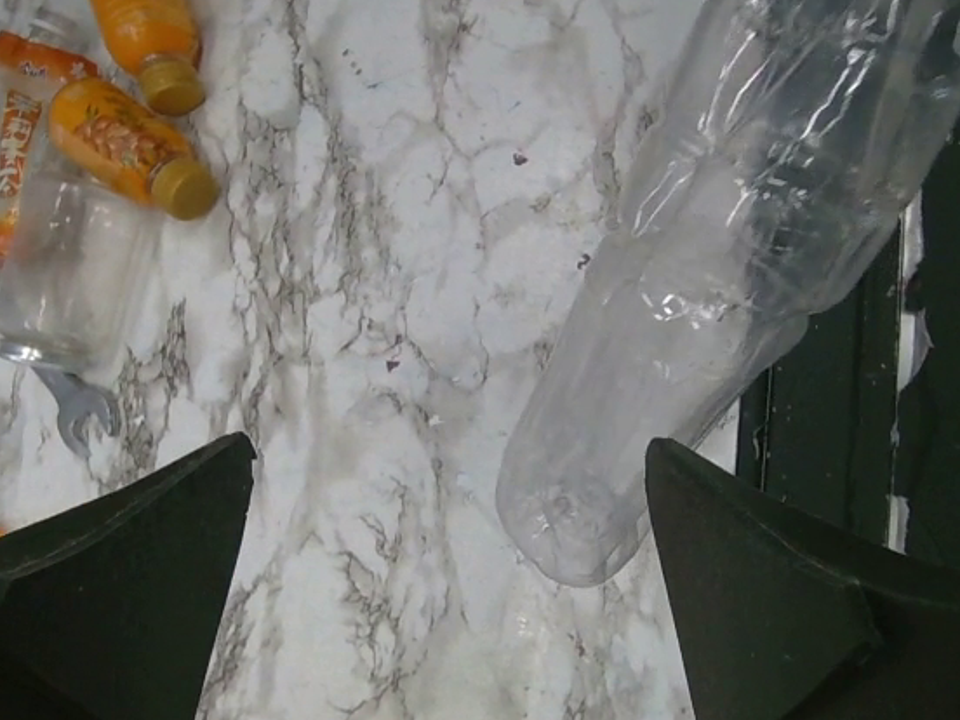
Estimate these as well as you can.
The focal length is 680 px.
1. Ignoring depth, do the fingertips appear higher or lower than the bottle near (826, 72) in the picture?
In the picture, the fingertips appear lower than the bottle near (826, 72).
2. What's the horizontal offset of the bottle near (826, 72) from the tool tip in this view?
It comes to 7.2 centimeters to the right.
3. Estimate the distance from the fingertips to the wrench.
Estimated at 44.5 centimeters.
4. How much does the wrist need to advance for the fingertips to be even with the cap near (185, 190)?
30.3 centimeters along the approach axis.
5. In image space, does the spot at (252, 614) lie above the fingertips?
No.
